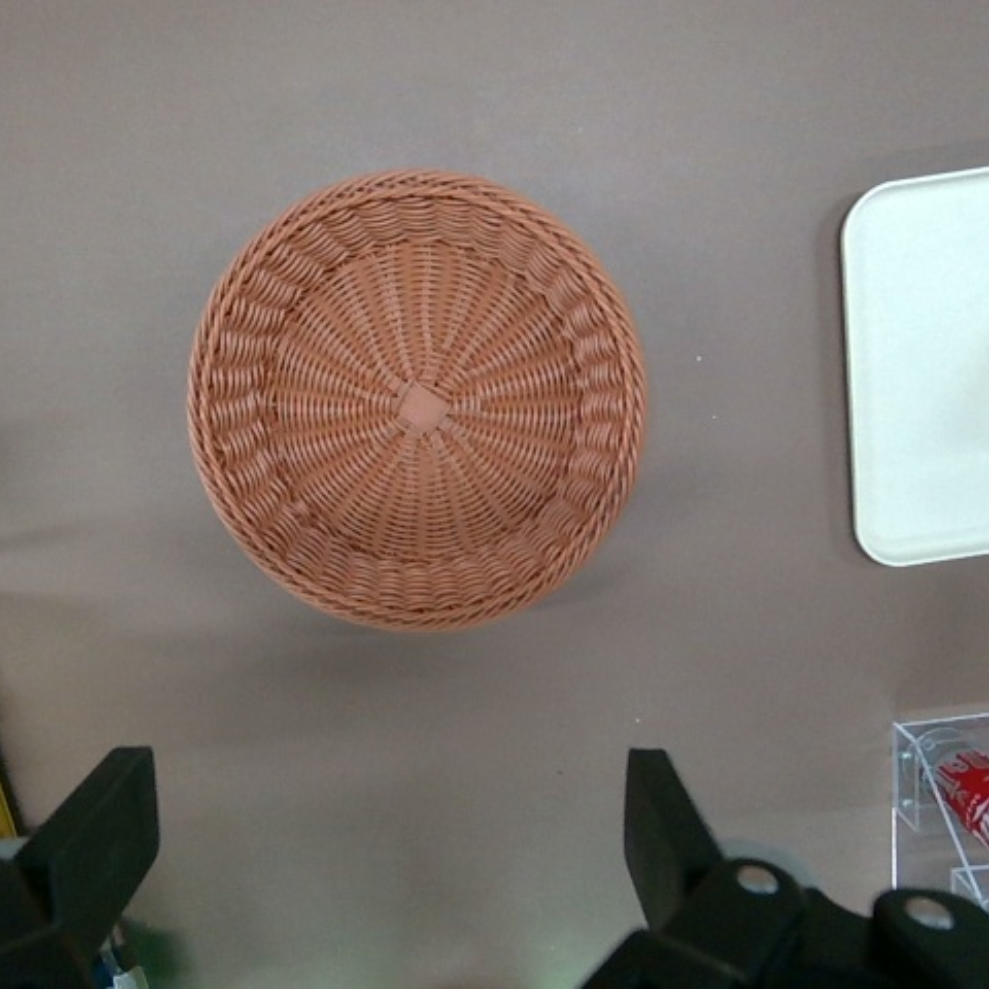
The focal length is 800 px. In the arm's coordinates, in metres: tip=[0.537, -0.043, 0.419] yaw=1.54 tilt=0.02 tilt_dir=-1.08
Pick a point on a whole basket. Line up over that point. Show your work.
Whole basket: pixel (417, 361)
Going straight down, the gripper lands at: (448, 477)
Offset right in the image ≈ -0.020 m
Offset up in the image ≈ 0.080 m
Image right, in the arm's axes = (cos(yaw), sin(yaw)) = (cos(1.54), sin(1.54)) = (0.031, 1.000)
Image up, in the arm's axes = (-sin(yaw), cos(yaw)) = (-1.000, 0.031)
Move = offset right × image right + offset up × image up = -0.020 × (0.031, 1.000) + 0.080 × (-1.000, 0.031) = (-0.081, -0.018) m
Target = tip + move = (0.537, -0.043) + (-0.081, -0.018) = (0.456, -0.061) m
Length of the move = √((-0.081)² + (-0.018)²) = 0.083 m
Lined up before the move (within 0.02 m)? 0.083 ≥ 0.02, so no
